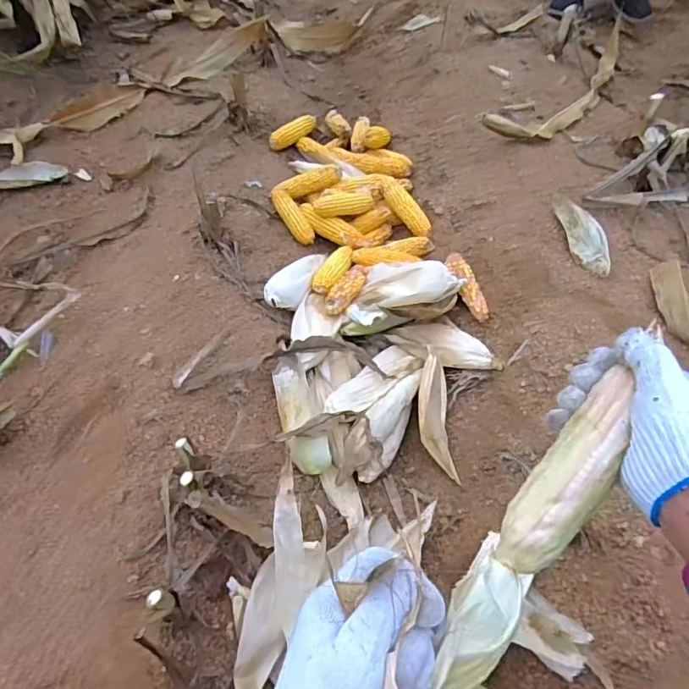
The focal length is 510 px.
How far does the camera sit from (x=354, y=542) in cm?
74.2

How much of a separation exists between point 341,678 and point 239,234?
95.5cm

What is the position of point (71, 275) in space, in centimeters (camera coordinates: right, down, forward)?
(-53.1, -13.4, 99.7)

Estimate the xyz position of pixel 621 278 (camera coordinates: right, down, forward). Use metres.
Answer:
(0.495, -0.119, 0.917)

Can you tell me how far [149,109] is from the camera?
1343 mm

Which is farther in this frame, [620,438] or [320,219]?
[320,219]

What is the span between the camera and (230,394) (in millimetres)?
849

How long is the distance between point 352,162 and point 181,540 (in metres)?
0.913

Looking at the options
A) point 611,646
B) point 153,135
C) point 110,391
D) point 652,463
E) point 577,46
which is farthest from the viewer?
point 577,46

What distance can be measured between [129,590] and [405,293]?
0.600 metres

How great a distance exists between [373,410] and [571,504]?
490mm

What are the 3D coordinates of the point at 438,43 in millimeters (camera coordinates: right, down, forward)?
(263, -839, 1430)

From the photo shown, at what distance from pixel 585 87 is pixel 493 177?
44.9 cm

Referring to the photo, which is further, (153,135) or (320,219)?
(153,135)

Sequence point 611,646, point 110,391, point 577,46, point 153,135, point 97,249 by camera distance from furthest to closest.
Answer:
point 577,46 → point 153,135 → point 97,249 → point 110,391 → point 611,646

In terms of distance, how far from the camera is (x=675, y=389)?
341 mm

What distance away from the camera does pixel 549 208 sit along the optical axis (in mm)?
1010

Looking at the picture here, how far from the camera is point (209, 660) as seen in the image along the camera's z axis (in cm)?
63.8

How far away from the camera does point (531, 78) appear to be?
130.3 centimetres

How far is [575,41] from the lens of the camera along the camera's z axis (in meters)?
1.392

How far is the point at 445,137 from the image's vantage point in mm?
1244

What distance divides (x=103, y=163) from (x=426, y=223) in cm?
77.6
